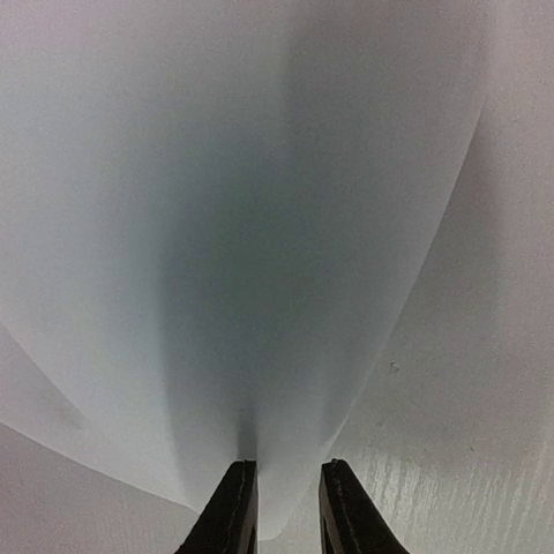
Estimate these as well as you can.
| jaws-to-paper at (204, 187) translation | left 30mm, up 57mm and forward 68mm |
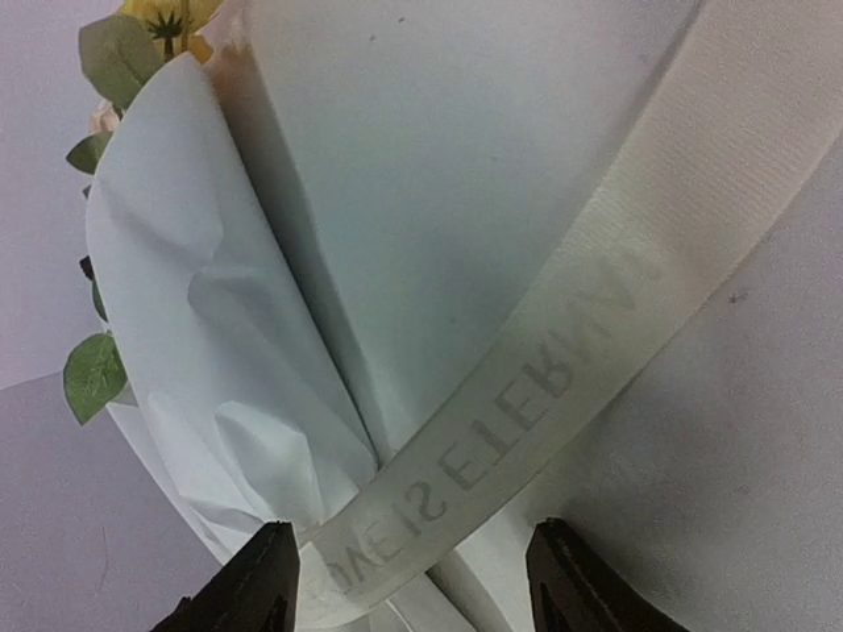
| jaws-to-cream ribbon translation | right 40mm, up 90mm and back 11mm |
